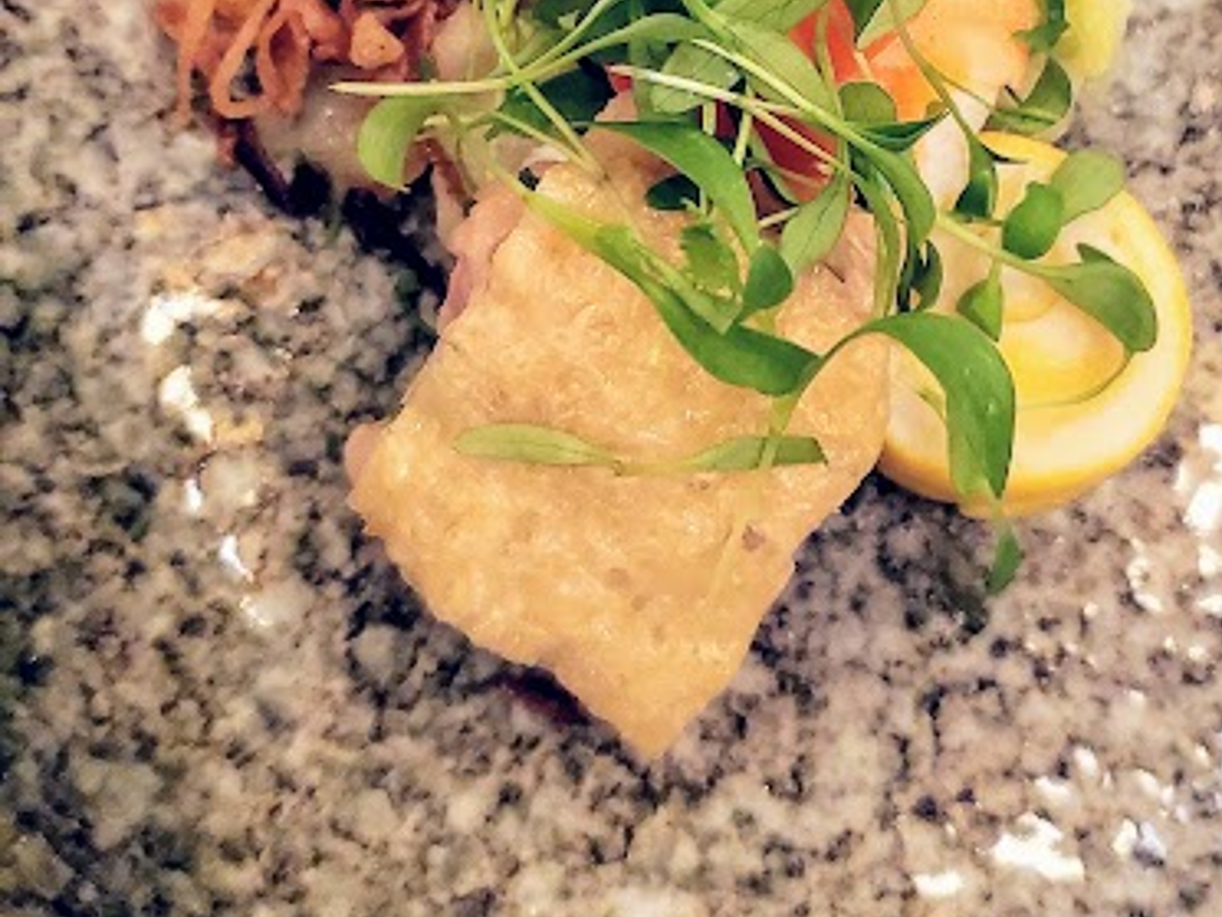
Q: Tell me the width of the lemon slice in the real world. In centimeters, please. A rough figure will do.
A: The lemon slice: about 3 cm.
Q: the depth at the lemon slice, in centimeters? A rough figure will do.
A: 25 cm.
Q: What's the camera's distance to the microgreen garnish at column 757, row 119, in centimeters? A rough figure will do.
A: About 24 cm from the camera.
